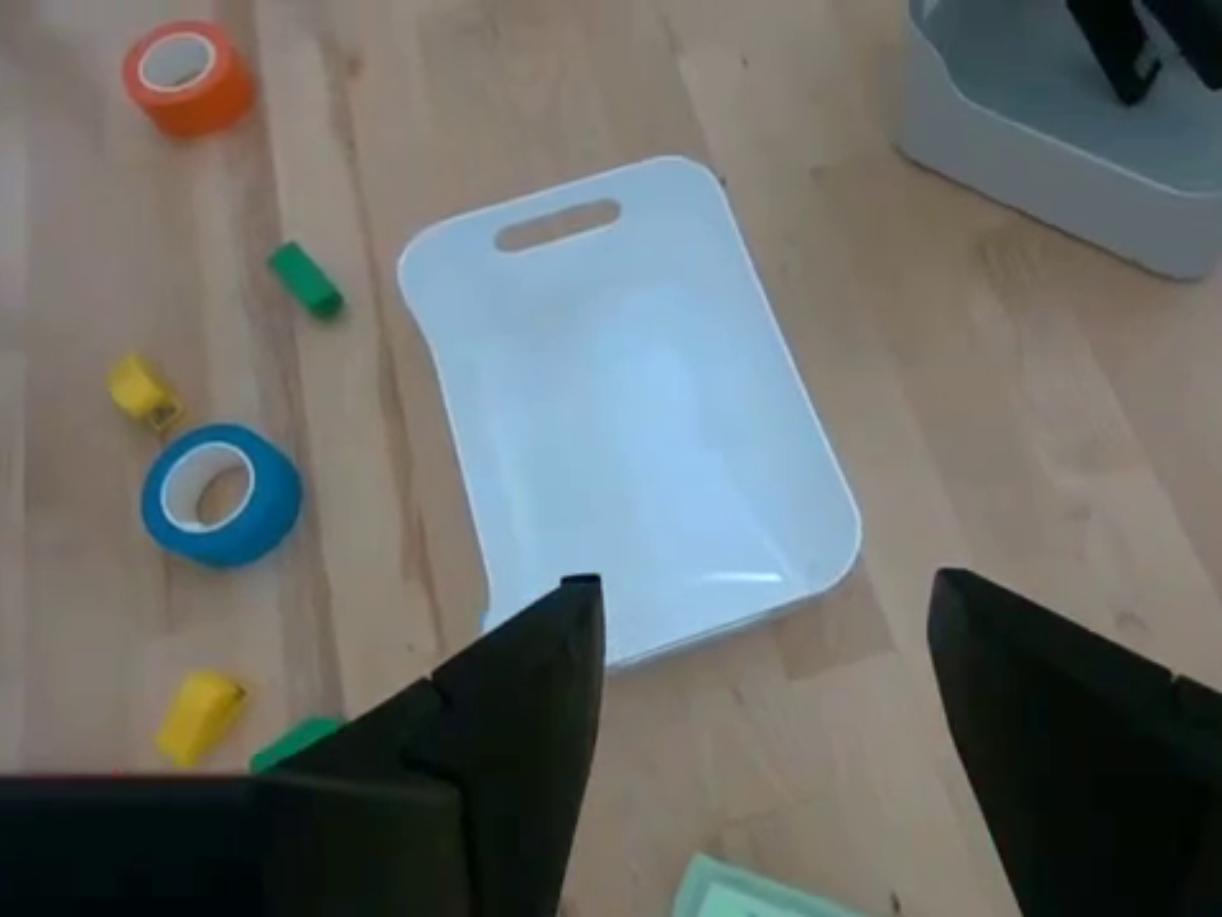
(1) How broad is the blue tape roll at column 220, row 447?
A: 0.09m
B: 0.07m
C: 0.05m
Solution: B: 0.07m
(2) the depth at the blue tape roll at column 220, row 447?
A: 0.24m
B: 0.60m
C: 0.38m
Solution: C: 0.38m
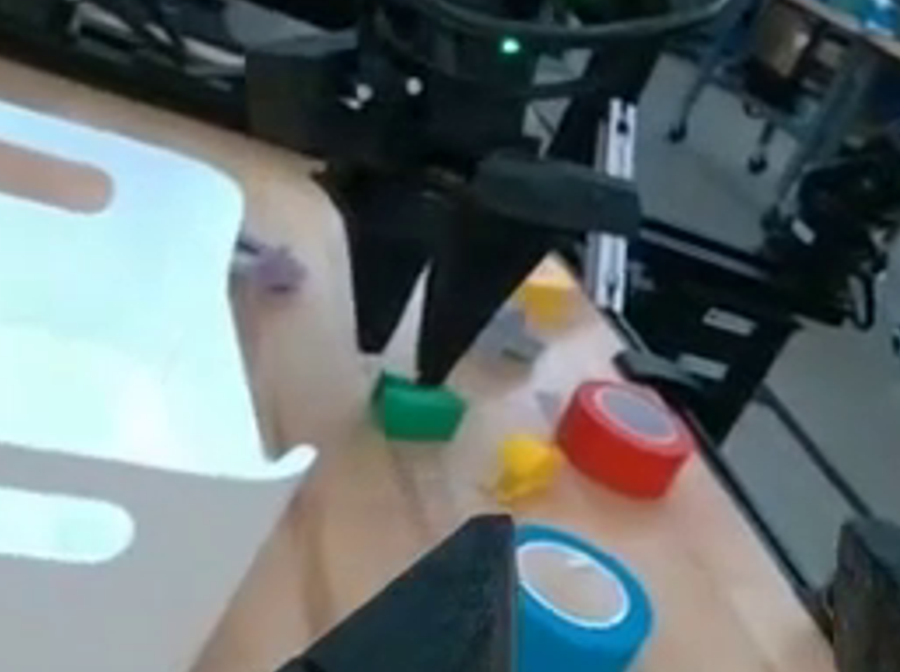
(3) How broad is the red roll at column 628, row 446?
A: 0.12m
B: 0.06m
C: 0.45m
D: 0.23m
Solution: B: 0.06m
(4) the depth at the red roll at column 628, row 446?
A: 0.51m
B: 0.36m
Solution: A: 0.51m
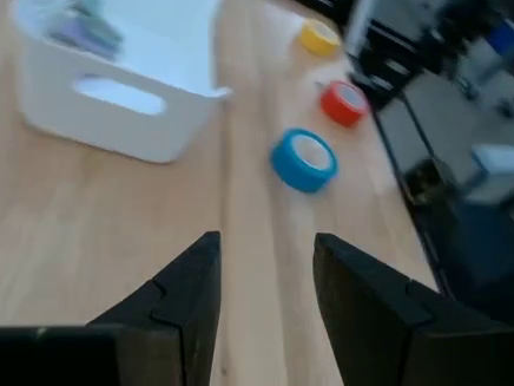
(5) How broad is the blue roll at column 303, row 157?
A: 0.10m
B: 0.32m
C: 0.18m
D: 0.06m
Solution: D: 0.06m
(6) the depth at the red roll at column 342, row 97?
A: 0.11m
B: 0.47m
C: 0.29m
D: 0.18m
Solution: B: 0.47m
